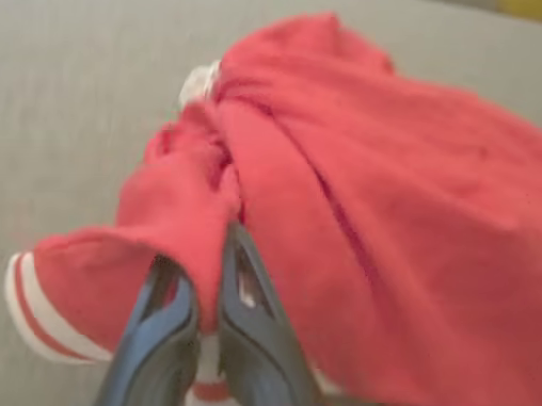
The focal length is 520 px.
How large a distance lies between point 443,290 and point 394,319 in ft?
0.063

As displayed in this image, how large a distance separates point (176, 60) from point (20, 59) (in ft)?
0.254

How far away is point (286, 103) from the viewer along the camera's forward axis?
0.552ft

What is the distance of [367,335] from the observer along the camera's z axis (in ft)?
0.502

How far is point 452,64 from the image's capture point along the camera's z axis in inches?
14.28

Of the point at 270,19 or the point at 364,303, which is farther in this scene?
the point at 270,19

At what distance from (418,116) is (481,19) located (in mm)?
288

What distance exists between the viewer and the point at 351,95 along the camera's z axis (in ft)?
0.630

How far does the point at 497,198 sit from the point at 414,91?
1.99 inches

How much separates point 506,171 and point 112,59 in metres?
0.183

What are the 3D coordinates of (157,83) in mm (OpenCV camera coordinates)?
(-56, -59, 250)

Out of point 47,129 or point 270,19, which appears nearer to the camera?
point 47,129

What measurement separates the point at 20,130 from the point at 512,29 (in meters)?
0.401

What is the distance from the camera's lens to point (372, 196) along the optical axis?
0.510 feet

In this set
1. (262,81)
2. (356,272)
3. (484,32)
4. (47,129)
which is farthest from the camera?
(484,32)

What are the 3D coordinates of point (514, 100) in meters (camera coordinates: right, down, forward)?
(0.156, -0.066, 0.354)

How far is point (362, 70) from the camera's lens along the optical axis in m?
0.194

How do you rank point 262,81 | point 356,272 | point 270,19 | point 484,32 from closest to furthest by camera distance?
point 356,272 → point 262,81 → point 270,19 → point 484,32

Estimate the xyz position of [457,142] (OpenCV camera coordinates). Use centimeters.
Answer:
(6.9, -2.3, 20.5)

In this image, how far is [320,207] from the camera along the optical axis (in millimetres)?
143

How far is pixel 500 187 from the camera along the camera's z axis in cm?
19.1

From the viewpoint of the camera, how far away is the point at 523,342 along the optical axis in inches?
6.68
